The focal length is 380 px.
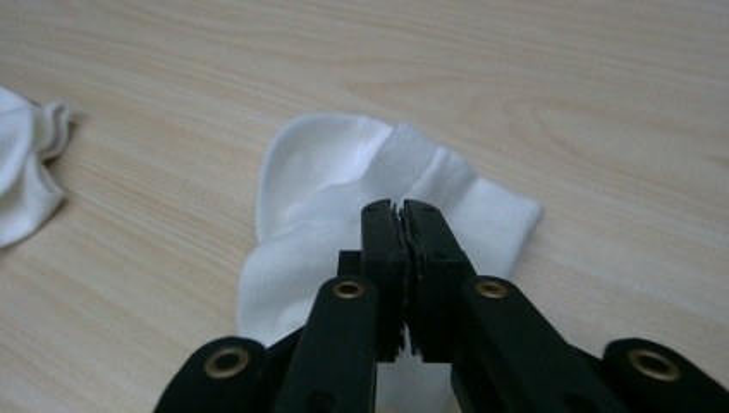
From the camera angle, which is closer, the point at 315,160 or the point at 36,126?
the point at 315,160

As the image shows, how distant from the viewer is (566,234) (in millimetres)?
139

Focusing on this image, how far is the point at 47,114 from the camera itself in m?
0.179

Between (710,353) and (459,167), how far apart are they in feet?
0.314

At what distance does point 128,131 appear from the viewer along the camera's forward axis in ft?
0.609

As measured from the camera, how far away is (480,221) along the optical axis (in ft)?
0.413

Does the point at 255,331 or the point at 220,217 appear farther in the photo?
the point at 220,217

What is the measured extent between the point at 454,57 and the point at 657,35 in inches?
4.08

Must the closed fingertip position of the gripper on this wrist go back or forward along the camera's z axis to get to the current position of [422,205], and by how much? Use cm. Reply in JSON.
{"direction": "back", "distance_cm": 1.7}

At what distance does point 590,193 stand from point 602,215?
0.010 meters

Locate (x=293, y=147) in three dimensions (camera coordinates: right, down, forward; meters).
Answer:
(-0.027, -0.022, 0.143)

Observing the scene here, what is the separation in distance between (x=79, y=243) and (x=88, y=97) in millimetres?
94

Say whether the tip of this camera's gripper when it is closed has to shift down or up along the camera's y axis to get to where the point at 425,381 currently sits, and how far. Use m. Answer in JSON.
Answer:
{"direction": "down", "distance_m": 0.038}

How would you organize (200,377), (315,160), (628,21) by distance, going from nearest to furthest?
1. (200,377)
2. (315,160)
3. (628,21)

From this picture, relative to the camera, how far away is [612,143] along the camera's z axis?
158 millimetres

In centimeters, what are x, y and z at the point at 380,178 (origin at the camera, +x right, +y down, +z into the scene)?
(0.6, -0.9, 12.3)

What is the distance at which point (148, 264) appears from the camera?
147 millimetres

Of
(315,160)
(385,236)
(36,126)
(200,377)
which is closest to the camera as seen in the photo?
(200,377)

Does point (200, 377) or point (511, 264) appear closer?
point (200, 377)

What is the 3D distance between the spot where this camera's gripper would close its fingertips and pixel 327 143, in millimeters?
55

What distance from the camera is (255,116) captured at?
18.3 centimetres

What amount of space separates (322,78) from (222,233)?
0.311ft

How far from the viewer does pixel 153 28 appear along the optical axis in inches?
9.04

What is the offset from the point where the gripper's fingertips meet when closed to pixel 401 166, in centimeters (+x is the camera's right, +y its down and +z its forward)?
(0.3, -1.9, 0.8)

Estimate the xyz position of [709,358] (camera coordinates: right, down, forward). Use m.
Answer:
(0.106, 0.047, 0.114)

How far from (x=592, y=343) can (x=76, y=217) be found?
0.206 metres

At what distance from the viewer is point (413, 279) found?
0.076 m
